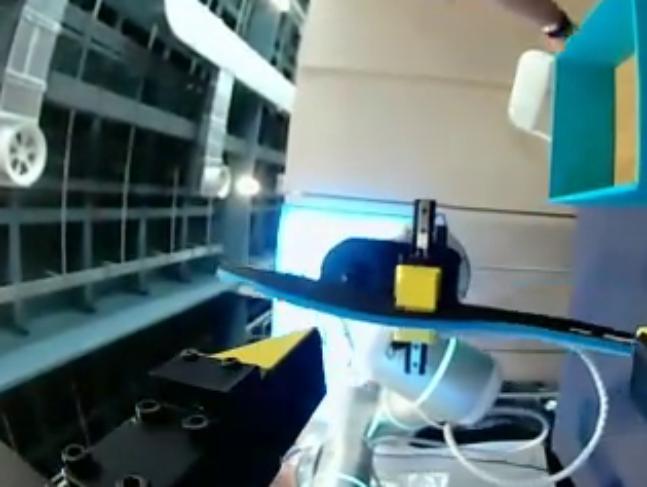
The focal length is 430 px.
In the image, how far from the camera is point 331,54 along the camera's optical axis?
6.900 ft

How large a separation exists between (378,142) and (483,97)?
0.577 metres

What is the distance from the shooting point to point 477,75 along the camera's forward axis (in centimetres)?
193.8

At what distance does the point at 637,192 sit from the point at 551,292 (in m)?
1.879

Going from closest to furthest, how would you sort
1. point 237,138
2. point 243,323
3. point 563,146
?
point 563,146, point 237,138, point 243,323

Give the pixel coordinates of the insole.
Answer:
[450,319]

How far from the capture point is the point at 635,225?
0.601m

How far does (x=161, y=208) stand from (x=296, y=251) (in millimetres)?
4439

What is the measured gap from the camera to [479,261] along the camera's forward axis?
2.094 metres

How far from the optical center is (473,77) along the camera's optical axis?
1.945 m

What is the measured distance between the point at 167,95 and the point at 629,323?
223.25 inches

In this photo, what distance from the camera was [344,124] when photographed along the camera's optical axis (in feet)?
7.057

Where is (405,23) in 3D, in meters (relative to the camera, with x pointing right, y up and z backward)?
(0.366, 1.115, -1.983)

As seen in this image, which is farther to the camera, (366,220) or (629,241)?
(366,220)

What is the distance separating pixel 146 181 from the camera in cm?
548.2

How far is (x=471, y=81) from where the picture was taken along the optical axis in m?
1.952

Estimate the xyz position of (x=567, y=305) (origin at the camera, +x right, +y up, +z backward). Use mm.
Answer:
(1266, -366, -2029)

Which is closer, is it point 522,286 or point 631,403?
point 631,403
